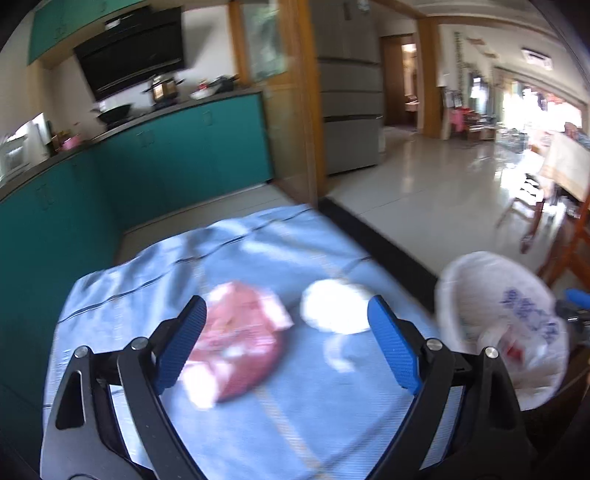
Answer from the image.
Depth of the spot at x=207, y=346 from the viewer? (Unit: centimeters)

Approximately 17.8 cm.

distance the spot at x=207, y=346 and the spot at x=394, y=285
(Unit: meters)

0.222 m

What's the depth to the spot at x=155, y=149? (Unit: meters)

About 1.283 m.

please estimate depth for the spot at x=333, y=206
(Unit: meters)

The camera is 1.406 m from the spot at x=333, y=206.

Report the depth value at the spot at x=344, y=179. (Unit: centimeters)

178.3 cm or so.

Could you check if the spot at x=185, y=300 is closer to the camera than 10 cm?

no

